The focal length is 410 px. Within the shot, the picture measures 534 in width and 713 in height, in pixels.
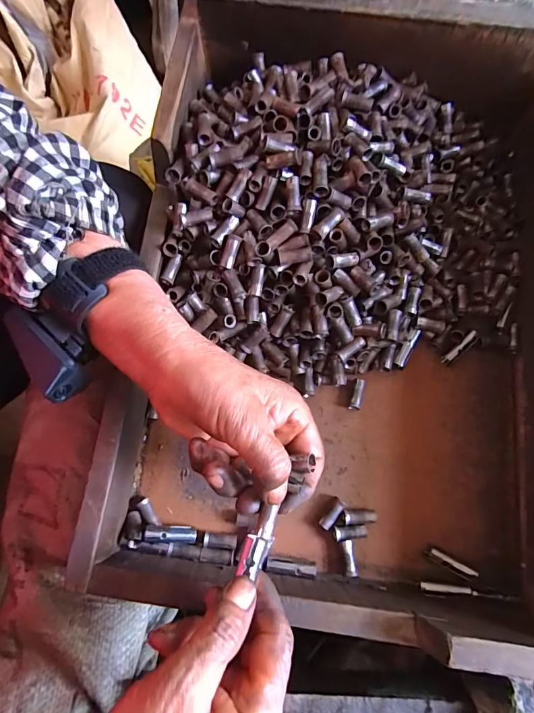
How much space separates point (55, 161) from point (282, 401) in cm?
21.1

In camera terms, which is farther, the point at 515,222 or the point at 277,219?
the point at 515,222

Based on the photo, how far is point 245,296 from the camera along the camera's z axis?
316mm

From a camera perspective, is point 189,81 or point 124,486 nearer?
point 124,486

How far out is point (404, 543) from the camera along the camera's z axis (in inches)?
12.60

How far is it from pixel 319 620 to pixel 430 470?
0.146 m

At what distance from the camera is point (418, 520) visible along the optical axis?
325 mm

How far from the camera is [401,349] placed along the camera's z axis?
1.130 feet

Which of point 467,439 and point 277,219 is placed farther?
point 467,439

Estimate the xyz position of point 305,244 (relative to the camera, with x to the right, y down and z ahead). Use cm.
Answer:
(2.8, -8.4, 30.9)

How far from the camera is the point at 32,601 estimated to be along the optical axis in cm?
28.1

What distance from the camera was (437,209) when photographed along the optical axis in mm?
356

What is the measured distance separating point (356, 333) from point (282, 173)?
13.3 cm

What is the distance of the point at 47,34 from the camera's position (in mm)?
641

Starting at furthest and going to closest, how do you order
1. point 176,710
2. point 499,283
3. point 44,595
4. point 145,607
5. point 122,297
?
point 499,283 > point 145,607 > point 44,595 > point 122,297 > point 176,710

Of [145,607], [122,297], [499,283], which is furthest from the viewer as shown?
[499,283]

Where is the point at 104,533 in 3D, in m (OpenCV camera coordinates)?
(-0.110, 0.119, 0.278)

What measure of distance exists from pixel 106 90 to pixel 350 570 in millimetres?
660

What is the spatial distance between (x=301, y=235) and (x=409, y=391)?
0.159 metres

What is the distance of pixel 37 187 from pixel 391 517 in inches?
13.39

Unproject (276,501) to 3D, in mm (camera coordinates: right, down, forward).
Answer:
(6, 82, 233)

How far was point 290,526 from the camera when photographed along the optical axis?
0.318 m

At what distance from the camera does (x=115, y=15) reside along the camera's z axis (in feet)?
2.146
